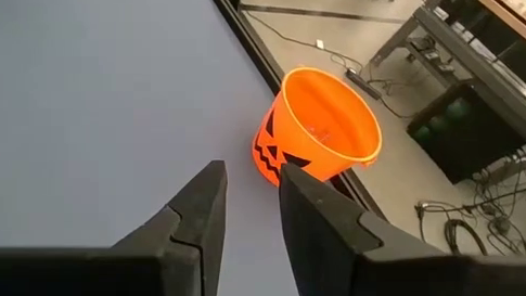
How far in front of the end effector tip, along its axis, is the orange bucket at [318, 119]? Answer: Roughly 39.6cm
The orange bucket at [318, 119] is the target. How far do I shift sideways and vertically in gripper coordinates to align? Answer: Right by 13.2cm, down by 13.6cm
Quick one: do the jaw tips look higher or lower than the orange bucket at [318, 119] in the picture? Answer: Lower
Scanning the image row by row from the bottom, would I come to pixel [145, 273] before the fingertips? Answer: Yes
